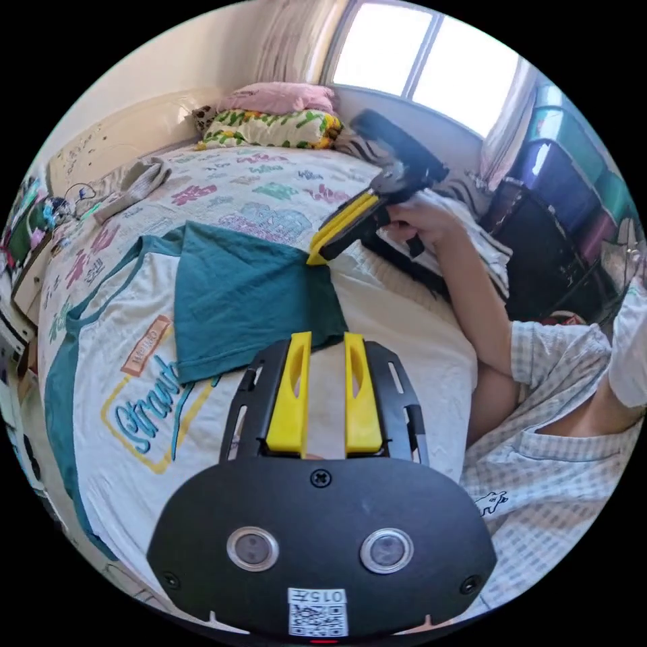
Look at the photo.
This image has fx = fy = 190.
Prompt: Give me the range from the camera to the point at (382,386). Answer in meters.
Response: 0.082 meters

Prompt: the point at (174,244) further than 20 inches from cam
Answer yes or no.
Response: no

